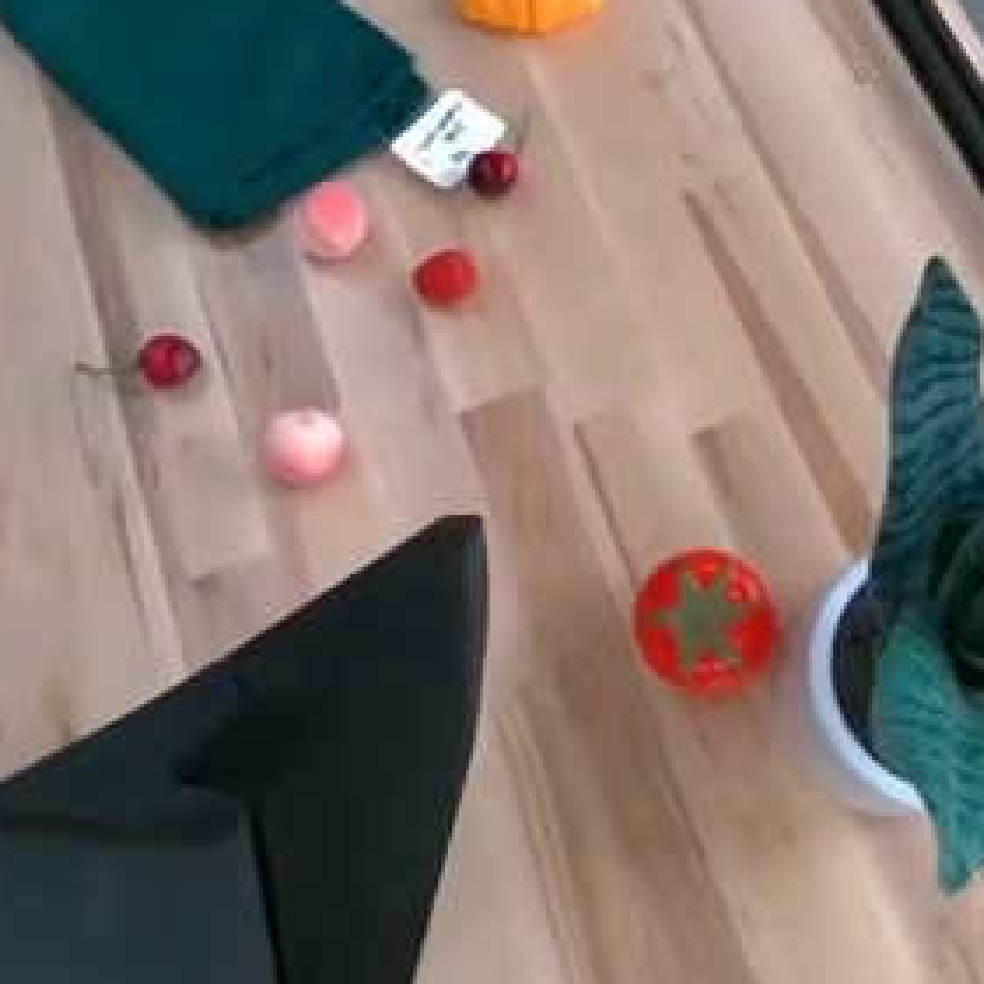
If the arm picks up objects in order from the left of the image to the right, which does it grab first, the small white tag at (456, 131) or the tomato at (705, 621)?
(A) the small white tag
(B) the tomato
(A) the small white tag

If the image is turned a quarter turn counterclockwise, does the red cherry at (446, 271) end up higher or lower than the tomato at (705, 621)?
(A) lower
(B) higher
(A) lower

